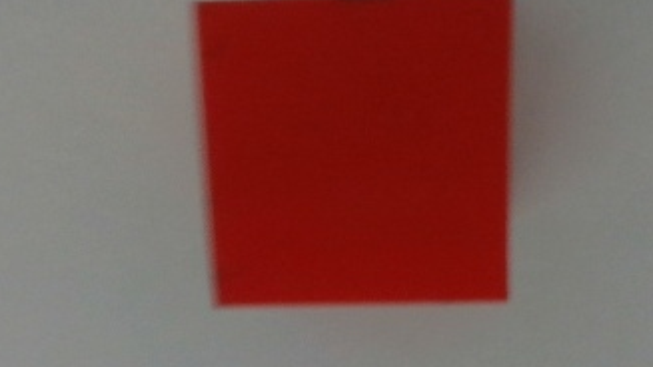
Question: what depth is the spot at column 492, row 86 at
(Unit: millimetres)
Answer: Roughly 140 mm

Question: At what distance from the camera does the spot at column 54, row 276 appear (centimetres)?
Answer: Roughly 20.9 cm

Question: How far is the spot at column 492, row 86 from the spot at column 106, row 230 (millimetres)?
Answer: Roughly 104 mm

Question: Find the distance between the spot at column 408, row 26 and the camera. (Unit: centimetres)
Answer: Roughly 13.9 cm

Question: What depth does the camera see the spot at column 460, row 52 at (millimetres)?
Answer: Roughly 139 mm

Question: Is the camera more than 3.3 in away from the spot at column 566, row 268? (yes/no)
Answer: Yes

